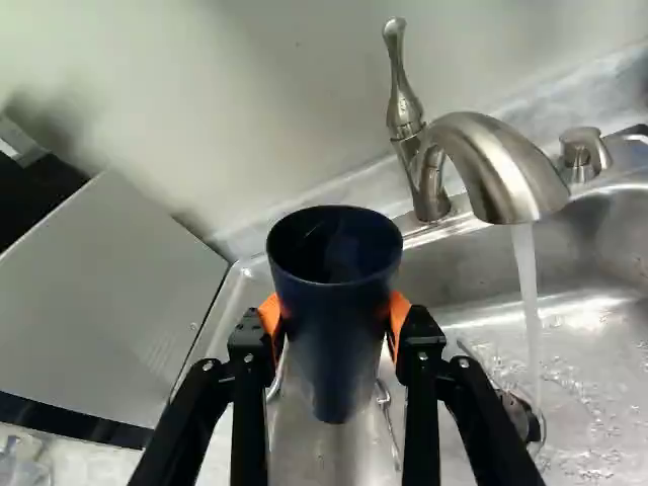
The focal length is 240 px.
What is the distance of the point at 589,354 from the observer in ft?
1.192

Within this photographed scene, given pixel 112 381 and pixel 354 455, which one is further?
pixel 354 455

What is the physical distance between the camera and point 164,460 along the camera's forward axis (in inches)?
3.21

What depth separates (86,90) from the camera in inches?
15.70

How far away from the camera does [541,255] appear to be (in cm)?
37.3

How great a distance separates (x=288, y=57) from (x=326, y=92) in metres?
0.072

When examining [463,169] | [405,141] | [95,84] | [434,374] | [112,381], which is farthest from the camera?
[95,84]

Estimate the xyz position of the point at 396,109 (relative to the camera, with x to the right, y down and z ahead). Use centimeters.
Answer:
(7.8, -17.5, 29.6)

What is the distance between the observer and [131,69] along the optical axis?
1.227ft

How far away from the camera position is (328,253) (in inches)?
6.26

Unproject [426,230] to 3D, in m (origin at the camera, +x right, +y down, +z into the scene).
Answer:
(0.153, -0.037, 0.395)

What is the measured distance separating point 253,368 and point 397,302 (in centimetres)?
9.4

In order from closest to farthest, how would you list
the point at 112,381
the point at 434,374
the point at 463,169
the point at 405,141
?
the point at 434,374
the point at 463,169
the point at 405,141
the point at 112,381

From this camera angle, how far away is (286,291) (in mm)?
105

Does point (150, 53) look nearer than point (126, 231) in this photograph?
Yes

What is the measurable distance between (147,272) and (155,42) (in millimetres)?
365

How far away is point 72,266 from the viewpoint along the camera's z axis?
0.342m

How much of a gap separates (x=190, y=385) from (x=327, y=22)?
1.422 feet

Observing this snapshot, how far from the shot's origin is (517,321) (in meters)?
0.437

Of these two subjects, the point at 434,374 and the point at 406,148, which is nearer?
the point at 434,374

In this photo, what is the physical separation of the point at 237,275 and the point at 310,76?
0.447 m

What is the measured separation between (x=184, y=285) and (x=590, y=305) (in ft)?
2.403

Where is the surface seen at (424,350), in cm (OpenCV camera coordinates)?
(4.9, 5.2, 12.9)
